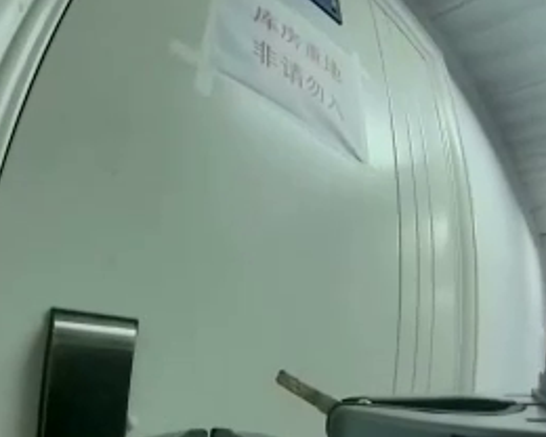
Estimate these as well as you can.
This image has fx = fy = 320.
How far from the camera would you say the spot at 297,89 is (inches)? 17.5in
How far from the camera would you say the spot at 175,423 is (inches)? 8.7in
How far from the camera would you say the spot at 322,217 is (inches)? 16.4in
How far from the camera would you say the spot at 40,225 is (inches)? 7.6in
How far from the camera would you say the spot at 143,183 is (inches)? 10.2in
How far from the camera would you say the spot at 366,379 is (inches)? 16.5in
